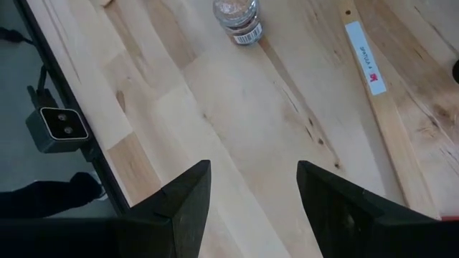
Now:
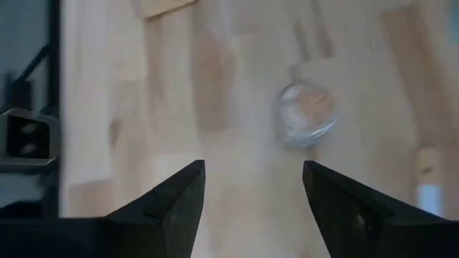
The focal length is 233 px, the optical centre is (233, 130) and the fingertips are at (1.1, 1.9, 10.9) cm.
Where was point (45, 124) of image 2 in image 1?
[73, 112]
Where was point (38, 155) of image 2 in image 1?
[77, 135]
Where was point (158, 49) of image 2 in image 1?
[123, 24]
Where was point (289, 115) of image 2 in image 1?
[221, 9]
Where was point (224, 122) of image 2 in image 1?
[193, 54]
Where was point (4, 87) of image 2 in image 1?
[32, 96]
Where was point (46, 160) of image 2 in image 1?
[85, 137]
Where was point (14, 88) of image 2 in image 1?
[39, 95]
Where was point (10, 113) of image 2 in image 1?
[43, 109]
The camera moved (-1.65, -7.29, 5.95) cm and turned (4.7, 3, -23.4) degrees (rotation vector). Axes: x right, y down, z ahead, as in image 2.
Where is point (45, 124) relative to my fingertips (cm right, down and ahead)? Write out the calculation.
In image 1: (73, 112)
Lens distortion: small
Without the rotation = (73, 112) rotated by (-4.7, -3, 23.4) degrees = (74, 64)
Parallax in y = 64 - 124 = -60 px
Pixels from centre = 64 - 130 = -66 px
Depth = (focal length * move down - pixels from centre * move ahead) / parallax = (233 * (-7.29) - (-66) * 5.95) / (-60) = (-1698.57 - (-392.7)) / (-60) = -1305.87 / (-60) = 21.8 cm
Right of the camera ≈ -17.9 cm
Down from the camera ≈ -0.6 cm
Offset = (right, down, depth) - fingertips = (-17.9, -0.6, 21.8) - (1.1, 1.9, 10.9) = (-19.0, -2.5, 10.9) cm
If I closed now, would that point be between the fingertips? no
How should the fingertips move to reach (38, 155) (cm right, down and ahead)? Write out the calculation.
In image 1: (77, 135)
Lens distortion: small
Without the rotation = (77, 135) rotated by (-4.7, -3, 23.4) degrees = (67, 87)
Parallax in y = 87 - 155 = -68 px
Pixels from centre = 87 - 130 = -43 px
Depth = (focal length * move down - pixels from centre * move ahead) / parallax = (233 * (-7.29) - (-43) * 5.95) / (-68) = (-1698.57 - (-255.85)) / (-68) = -1442.72 / (-68) = 21.2 cm
Right of the camera ≈ -18.0 cm
Down from the camera ≈ 2.3 cm
Offset = (right, down, depth) - fingertips = (-18.0, 2.3, 21.2) - (1.1, 1.9, 10.9) = (-19.1, 0.4, 10.3) cm
If I closed now, would that point be between the fingertips? no
